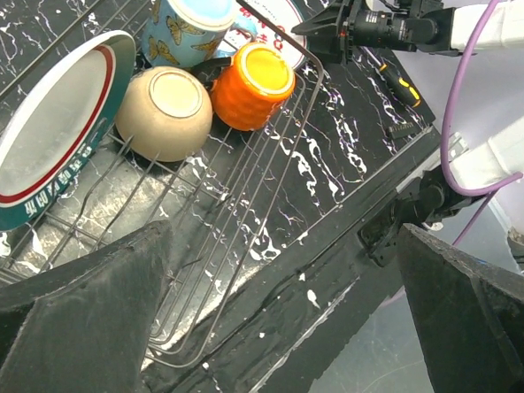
**Question:** For the rimmed plate at <53, 127> to come early in a sideways sweep across the picture, which side should the sweep start on, left or right?
**Answer:** left

**Question:** Would a gripper starting at the right edge of the image have more or less risk of hitting the smooth cream bowl at <164, 114> than one at the left edge?
**Answer:** less

**Question:** Suppose the image is cut down the middle and the two halves trade places. Would the rimmed plate at <53, 127> then sit in the right-hand half?
**Answer:** yes

**Question:** If this image were split down the middle into two tiles, which tile would lack the smooth cream bowl at <164, 114>, left or right?
**Answer:** right

